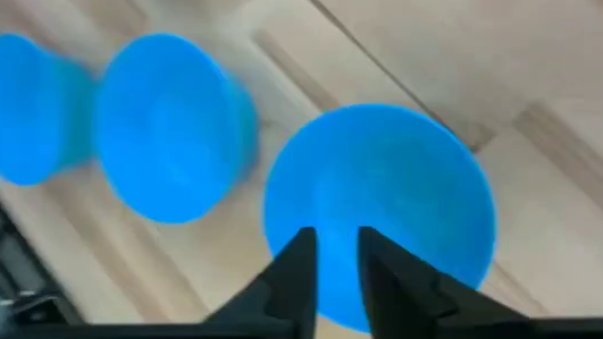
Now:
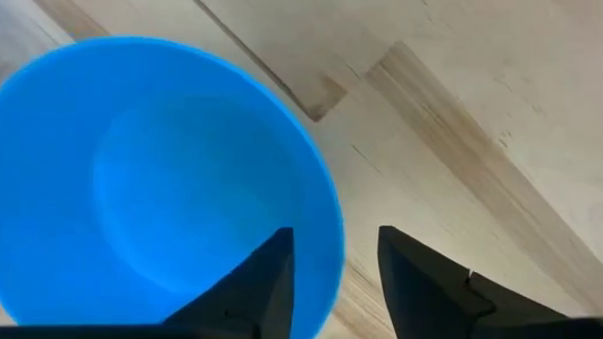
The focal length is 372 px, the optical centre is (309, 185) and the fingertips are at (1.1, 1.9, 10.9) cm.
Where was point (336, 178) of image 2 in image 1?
[493, 191]
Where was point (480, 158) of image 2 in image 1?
out of view
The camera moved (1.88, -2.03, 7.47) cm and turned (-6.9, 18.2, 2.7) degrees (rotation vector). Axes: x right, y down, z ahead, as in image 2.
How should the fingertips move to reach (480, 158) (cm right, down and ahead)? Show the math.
Match in image 1: out of view, so can't triangulate
Estimated depth ≈ 14.4 cm
Right of the camera = (x - centre x) × depth / focal length = (480 - 309) × 14.4 / 372 = 6.6 cm
Down from the camera = (y - centre y) × depth / focal length = (158 - 185) × 14.4 / 372 = -1.0 cm
From the fingertips = (right, down, depth) - fingertips = (6.6, -1.0, 14.4) - (1.1, 1.9, 10.9) = (5.5, -2.9, 3.5) cm
Between the fingers? no
